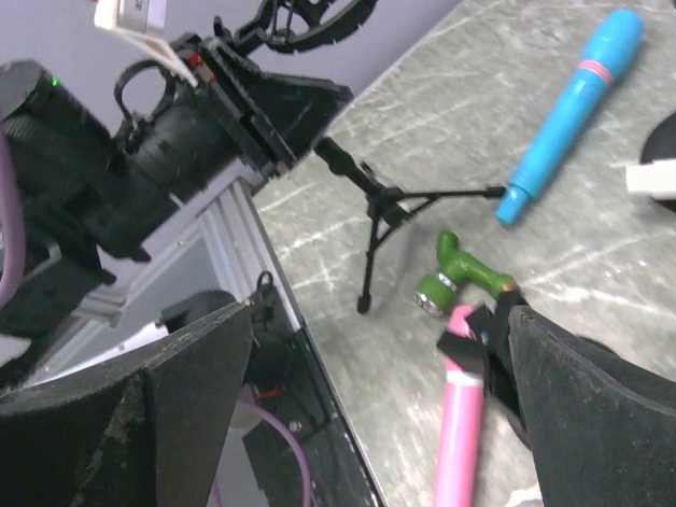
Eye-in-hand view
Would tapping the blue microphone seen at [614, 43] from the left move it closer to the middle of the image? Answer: no
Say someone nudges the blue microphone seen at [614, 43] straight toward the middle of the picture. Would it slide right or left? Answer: left
